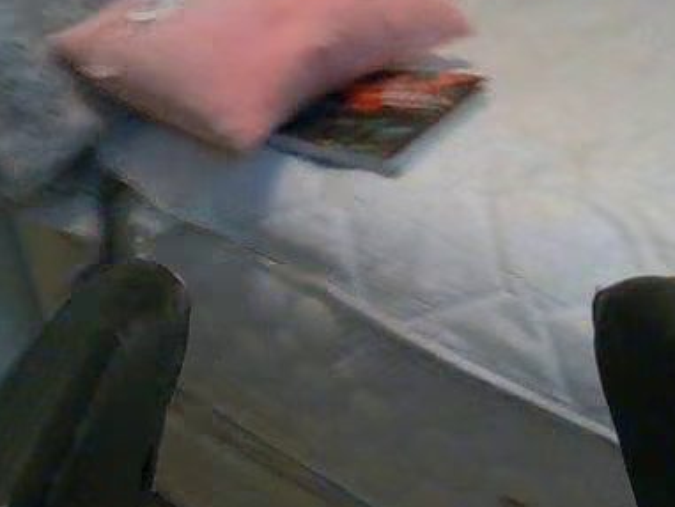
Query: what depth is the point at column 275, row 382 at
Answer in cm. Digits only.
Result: 71.4
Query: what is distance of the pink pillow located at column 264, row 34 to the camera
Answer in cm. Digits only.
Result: 67.4
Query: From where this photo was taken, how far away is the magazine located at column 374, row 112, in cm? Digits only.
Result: 71.7
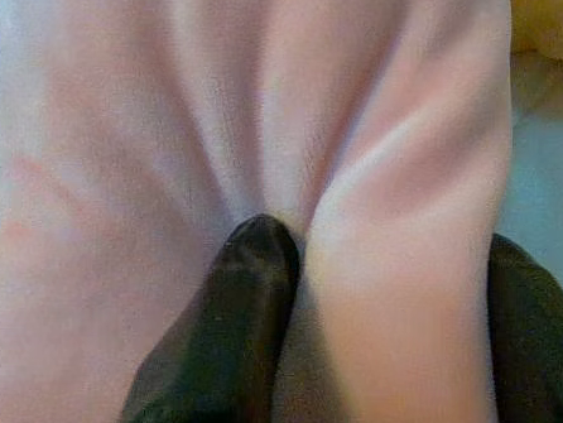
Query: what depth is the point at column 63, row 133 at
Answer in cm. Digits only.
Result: 9.6
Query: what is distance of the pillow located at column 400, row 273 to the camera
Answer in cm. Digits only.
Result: 7.8
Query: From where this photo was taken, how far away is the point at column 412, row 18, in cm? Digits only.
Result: 8.4
